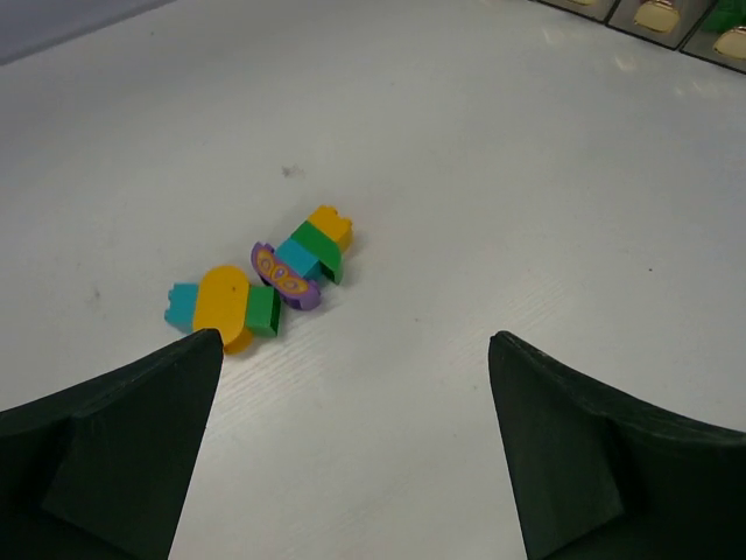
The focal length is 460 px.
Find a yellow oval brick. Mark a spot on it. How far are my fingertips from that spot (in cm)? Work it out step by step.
Where the fingertips would meet: pixel (351, 339), depth ≈ 14.9 cm
Yellow oval brick: pixel (224, 286), depth ≈ 34.2 cm
Forward = object depth - fingertip depth = 34.2 - 14.9 = 19.3 cm
Right of the fingertips ≈ -10.3 cm
Down from the fingertips ≈ -1.8 cm
Total distance = √(forward² + right² + down²) = √(19.3² + (-10.3)² + (-1.8)²) = 22.0 cm
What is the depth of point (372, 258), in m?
0.385
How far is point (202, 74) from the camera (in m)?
0.453
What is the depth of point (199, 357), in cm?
13.1
